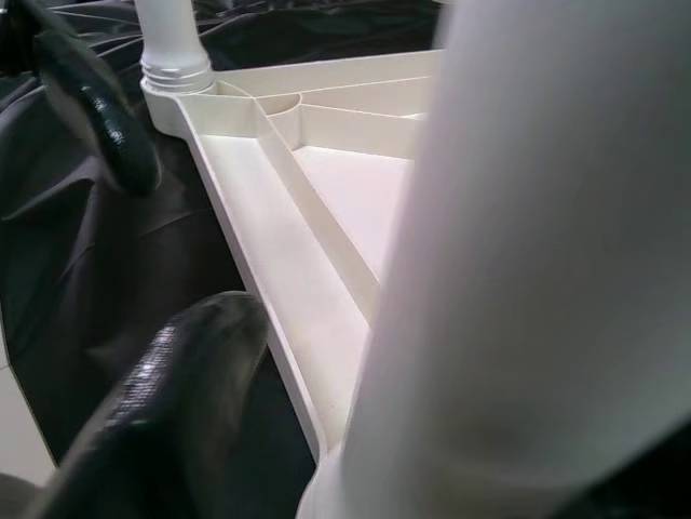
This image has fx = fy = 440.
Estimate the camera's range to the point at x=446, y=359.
roughly 8.6 centimeters

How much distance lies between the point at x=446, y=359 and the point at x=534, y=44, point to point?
roughly 6.2 centimeters

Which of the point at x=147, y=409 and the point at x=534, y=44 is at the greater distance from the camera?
the point at x=534, y=44

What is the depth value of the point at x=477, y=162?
roughly 10.2 centimeters

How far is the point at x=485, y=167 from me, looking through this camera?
roughly 9.5 centimeters

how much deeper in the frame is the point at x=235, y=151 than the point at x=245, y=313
roughly 21.7 centimeters

